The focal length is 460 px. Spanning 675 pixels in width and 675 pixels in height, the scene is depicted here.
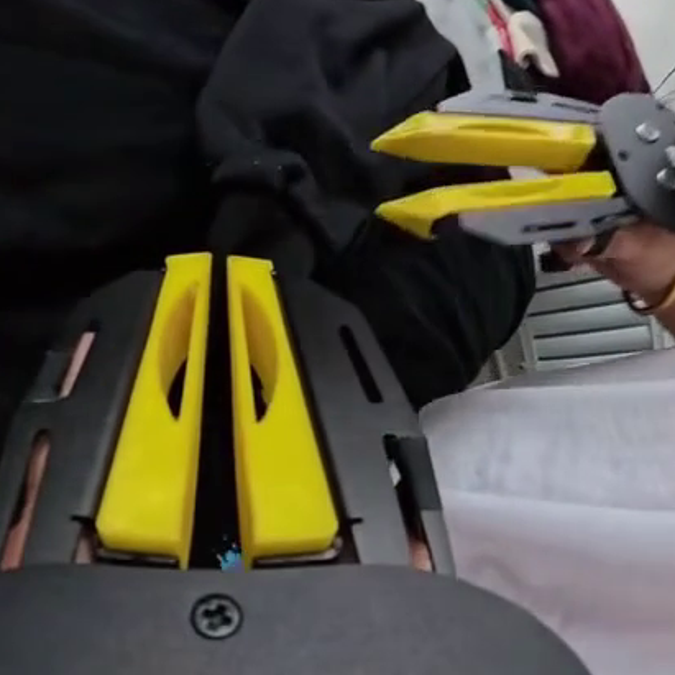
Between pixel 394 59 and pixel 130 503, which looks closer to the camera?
pixel 130 503

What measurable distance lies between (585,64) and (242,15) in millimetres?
907

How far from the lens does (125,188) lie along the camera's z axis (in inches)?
7.17

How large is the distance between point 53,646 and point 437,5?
0.72 metres

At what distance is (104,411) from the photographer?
73 mm

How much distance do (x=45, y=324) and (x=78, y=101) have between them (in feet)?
0.34

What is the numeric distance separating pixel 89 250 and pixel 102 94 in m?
0.08

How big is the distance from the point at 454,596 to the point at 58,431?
2.61 inches

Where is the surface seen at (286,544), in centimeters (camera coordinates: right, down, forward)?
(-0.6, 3.1, 6.7)

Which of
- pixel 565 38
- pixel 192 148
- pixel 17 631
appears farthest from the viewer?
pixel 565 38

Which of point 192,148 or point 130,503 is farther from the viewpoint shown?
point 192,148

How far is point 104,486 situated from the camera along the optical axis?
66 mm

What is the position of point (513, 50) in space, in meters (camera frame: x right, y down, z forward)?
(0.347, -0.494, 0.716)

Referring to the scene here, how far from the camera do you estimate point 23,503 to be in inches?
2.35

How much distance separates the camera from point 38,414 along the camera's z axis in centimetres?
6.9

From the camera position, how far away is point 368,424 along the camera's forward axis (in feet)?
0.28

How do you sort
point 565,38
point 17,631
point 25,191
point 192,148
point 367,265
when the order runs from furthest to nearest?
point 565,38, point 367,265, point 192,148, point 25,191, point 17,631

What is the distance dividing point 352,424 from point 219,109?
0.632ft

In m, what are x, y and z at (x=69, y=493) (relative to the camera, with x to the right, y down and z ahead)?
(-0.040, 0.026, 0.062)

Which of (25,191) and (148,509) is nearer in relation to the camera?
(148,509)

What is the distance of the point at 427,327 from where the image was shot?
0.34 m

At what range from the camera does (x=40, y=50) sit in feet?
0.49

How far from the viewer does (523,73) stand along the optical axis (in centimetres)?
71.8
